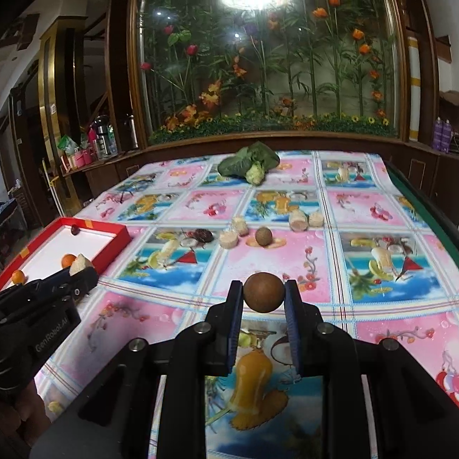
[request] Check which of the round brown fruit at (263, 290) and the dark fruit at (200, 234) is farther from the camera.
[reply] The dark fruit.
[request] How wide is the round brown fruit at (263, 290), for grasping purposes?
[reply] 2.0 cm.
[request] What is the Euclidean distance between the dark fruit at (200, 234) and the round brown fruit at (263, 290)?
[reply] 20.6 cm.
